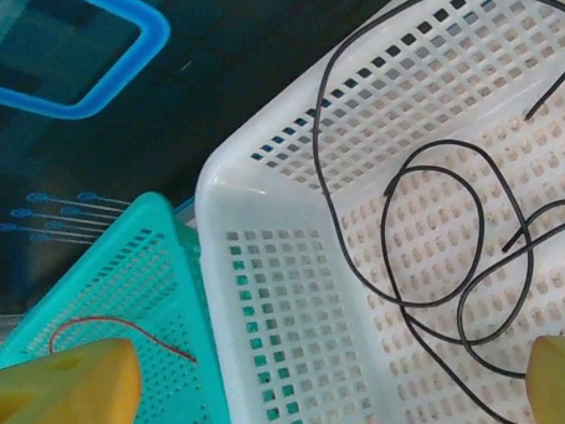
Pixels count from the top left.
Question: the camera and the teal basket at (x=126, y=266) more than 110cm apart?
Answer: no

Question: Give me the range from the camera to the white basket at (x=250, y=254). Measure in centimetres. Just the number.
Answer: 33.1

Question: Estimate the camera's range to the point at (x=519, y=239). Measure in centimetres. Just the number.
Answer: 28.1

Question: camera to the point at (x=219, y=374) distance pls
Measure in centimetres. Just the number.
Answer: 30.5

